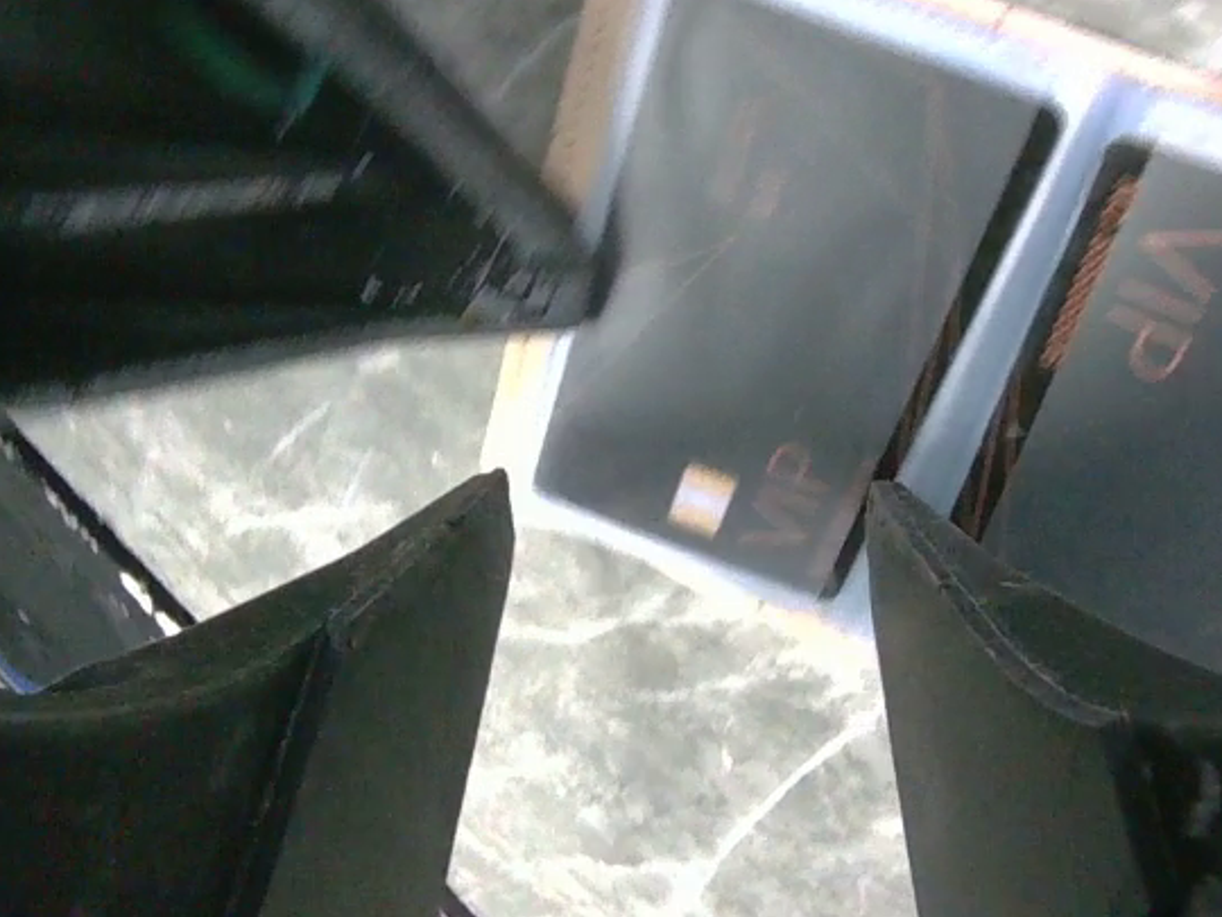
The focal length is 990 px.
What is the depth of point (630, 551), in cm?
18.3
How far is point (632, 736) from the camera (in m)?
0.196
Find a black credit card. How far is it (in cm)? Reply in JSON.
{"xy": [833, 166], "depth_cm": 13.6}
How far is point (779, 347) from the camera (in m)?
0.147
